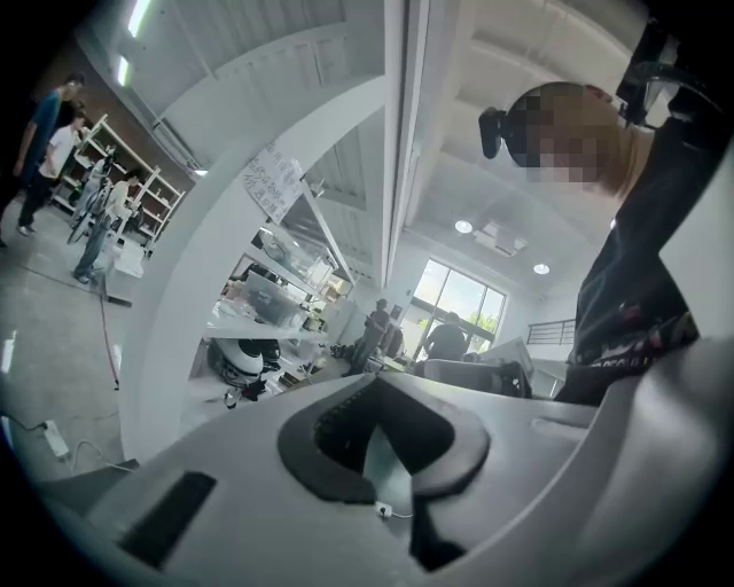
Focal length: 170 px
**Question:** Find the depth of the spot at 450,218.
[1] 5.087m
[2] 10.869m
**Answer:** 1

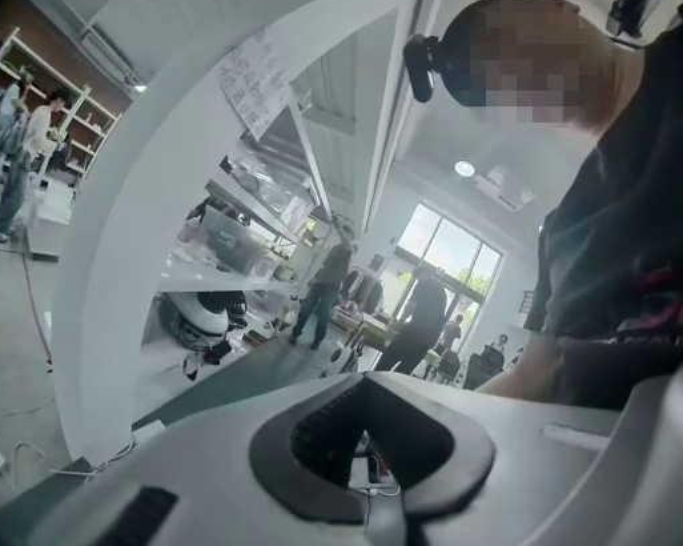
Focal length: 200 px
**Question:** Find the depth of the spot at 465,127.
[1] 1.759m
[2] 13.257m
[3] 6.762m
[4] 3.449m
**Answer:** 4

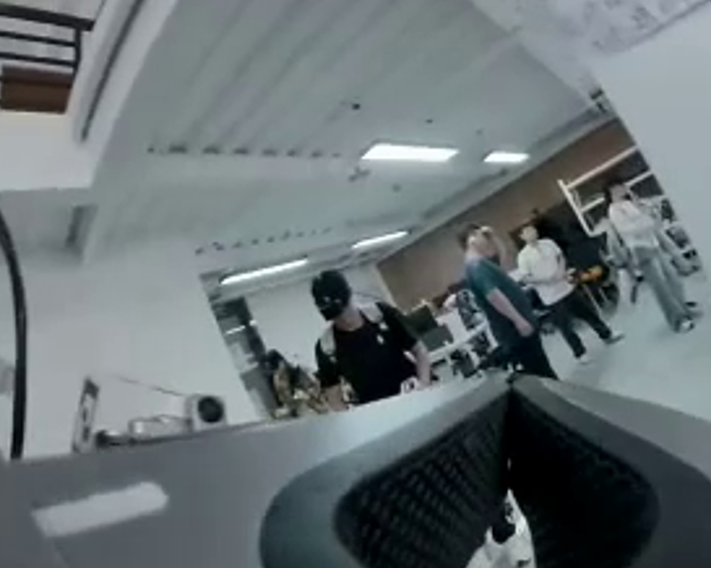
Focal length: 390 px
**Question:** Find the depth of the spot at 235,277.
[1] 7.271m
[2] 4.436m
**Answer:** 2

